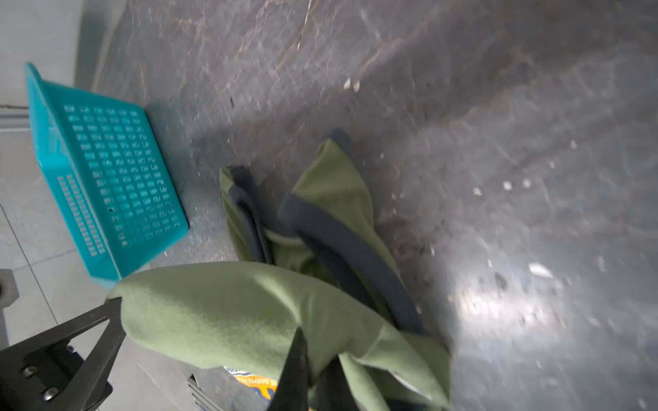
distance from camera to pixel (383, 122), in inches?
5.9
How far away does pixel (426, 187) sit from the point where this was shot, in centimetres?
14.5
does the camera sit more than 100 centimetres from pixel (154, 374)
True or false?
False
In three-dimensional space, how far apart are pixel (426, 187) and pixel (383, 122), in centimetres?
4.8
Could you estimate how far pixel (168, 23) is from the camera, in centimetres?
25.0
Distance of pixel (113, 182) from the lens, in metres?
0.279
